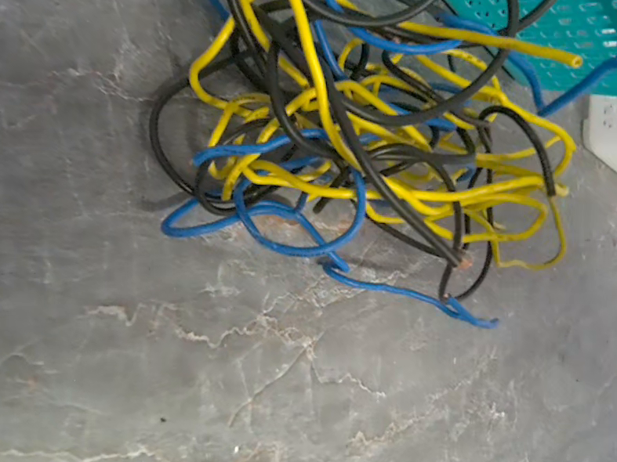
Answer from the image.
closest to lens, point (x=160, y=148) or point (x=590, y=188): Point (x=160, y=148).
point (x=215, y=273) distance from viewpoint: 18.9 centimeters.
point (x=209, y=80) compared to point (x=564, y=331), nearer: Point (x=209, y=80).
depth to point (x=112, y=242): 16.2 centimeters.
